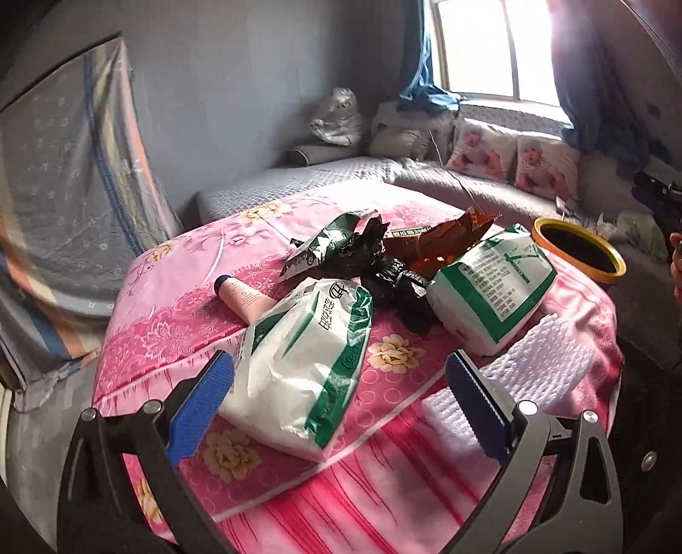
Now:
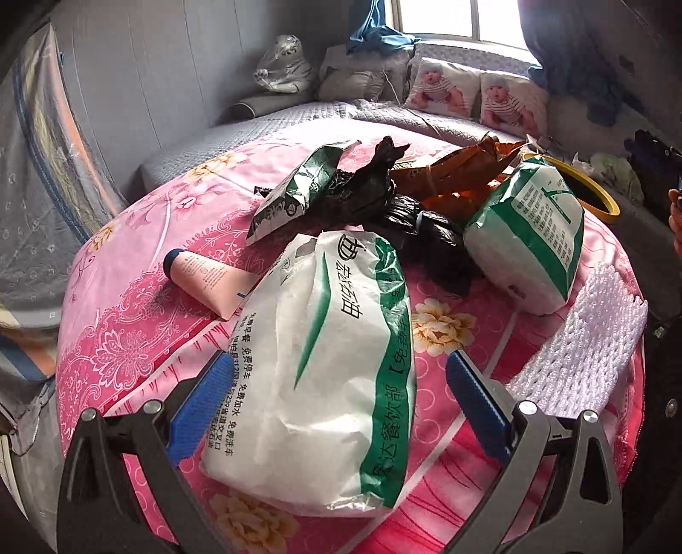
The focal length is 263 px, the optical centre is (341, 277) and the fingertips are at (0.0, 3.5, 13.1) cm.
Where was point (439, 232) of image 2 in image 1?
[411, 287]
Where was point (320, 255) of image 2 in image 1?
[316, 292]
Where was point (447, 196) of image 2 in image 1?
[432, 259]
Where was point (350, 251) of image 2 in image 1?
[338, 293]
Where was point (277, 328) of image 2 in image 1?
[279, 326]
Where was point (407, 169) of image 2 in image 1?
[402, 238]
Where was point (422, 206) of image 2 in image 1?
[407, 267]
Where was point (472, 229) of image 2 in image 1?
[429, 286]
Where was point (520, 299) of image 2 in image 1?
[465, 342]
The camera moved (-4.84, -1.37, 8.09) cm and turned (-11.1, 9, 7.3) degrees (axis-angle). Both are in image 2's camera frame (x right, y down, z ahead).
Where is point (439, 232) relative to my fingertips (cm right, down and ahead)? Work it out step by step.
In image 1: (411, 287)
Lens distortion: small
Corrected for the turn = (411, 287) rotated by (11.1, -9, -7.3) degrees = (366, 230)
Parallax in x = 366 − 439 = -73 px
Pixels from centre = 366 − 341 = 25 px
Depth = (focal length × move right − pixels from centre × move ahead) ÷ parallax = (263 × (-4.84) − 25 × 8.09) ÷ (-73) = (-1272.92 − 202.25) ÷ (-73) = -1475.17 ÷ (-73) = 20.2 cm
Right of the camera ≈ 8.0 cm
Down from the camera ≈ -3.6 cm
Offset = (right, down, depth) − fingertips = (8.0, -3.6, 20.2) − (0.0, 3.5, 13.1) = (8.0, -7.1, 7.1) cm
If I closed now, would that point be between the fingertips? no
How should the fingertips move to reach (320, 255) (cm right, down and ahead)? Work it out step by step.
In image 1: (316, 292)
Lens distortion: small
Corrected for the turn = (316, 292) rotated by (11.1, -9, -7.3) degrees = (272, 246)
Parallax in x = 272 − 320 = -48 px
Pixels from centre = 272 − 341 = -69 px
Depth = (focal length × move right − pixels from centre × move ahead) ÷ parallax = (263 × (-4.84) − (-69) × 8.09) ÷ (-48) = (-1272.92 − (-558.21)) ÷ (-48) = -714.71 ÷ (-48) = 14.9 cm
Right of the camera = (x − centre x) × depth ÷ focal length = (320 − 341) × 14.9 ÷ 263 = -1.2 cm
Down from the camera = (y − centre y) × depth ÷ focal length = (255 − 277) × 14.9 ÷ 263 = -1.2 cm
Offset = (right, down, depth) − fingertips = (-1.2, -1.2, 14.9) − (0.0, 3.5, 13.1) = (-1.2, -4.7, 1.8) cm
If I closed now, would that point be between the fingertips? no
